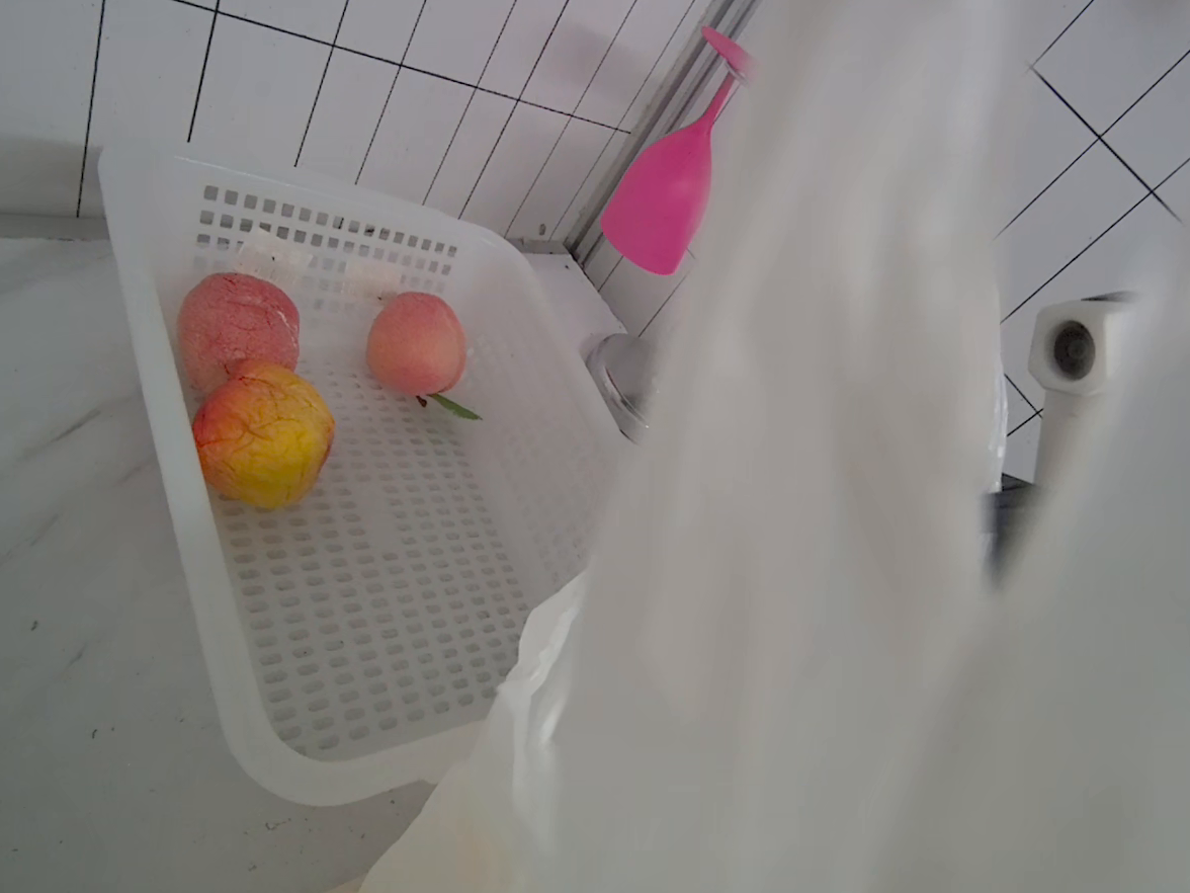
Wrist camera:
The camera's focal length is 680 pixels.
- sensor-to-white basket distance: 0.40 meters
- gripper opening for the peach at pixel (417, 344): 0.07 meters
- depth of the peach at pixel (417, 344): 0.47 meters
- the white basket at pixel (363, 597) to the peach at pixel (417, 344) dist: 0.17 meters
